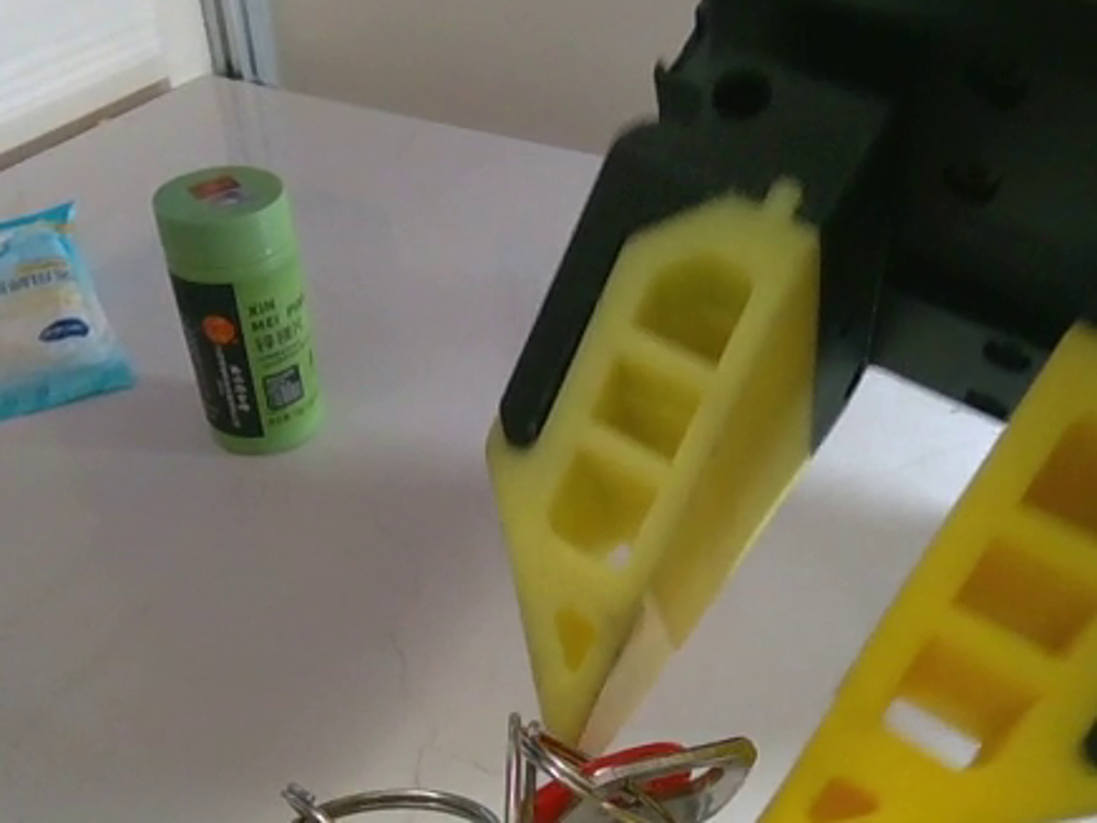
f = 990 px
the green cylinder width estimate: 48 mm
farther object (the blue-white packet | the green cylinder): the blue-white packet
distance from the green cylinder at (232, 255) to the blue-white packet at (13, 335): 174 mm
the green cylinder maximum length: 113 mm
